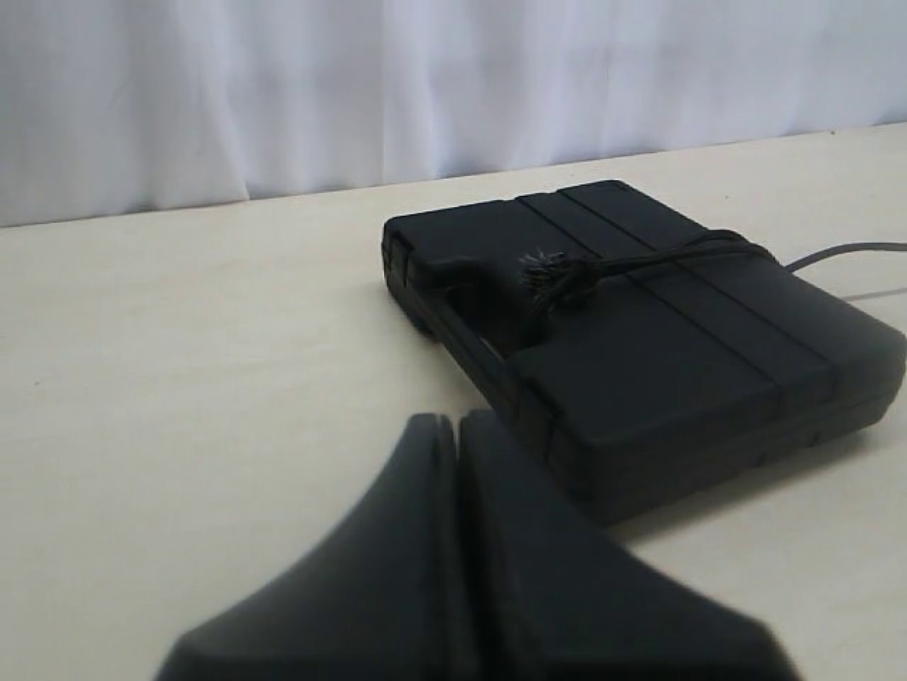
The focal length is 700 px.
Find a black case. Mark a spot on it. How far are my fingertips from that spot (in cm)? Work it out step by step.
Where the fingertips would meet: pixel (460, 495), depth: about 12.0 cm
Black case: pixel (700, 369), depth: about 34.9 cm
Forward = object depth - fingertip depth = 34.9 - 12.0 = 22.9 cm
Right of the fingertips: about 12.3 cm
Down from the fingertips: about -0.2 cm
Distance = sqrt(forward^2 + right^2 + down^2) = sqrt(22.9^2 + 12.3^2 + (-0.2)^2) = 26.0 cm
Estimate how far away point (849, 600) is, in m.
0.310
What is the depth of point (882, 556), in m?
0.330
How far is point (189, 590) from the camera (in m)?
0.311
